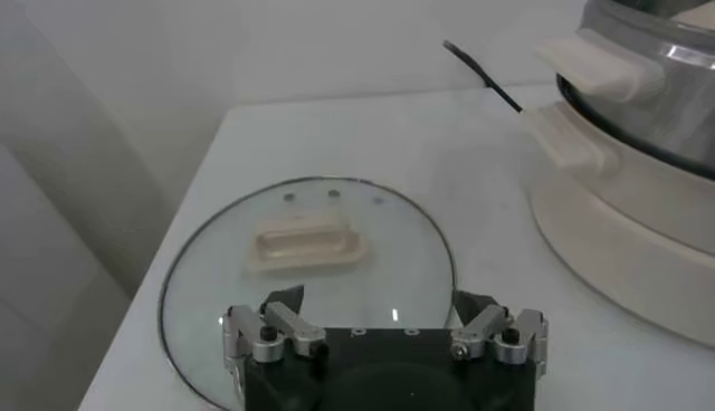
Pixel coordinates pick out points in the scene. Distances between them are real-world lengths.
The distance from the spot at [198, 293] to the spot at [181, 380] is 8 centimetres.
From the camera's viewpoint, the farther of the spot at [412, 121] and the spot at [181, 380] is the spot at [412, 121].
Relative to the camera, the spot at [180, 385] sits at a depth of 29 centimetres.
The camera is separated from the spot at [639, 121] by 25 centimetres.
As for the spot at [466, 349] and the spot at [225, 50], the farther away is the spot at [225, 50].
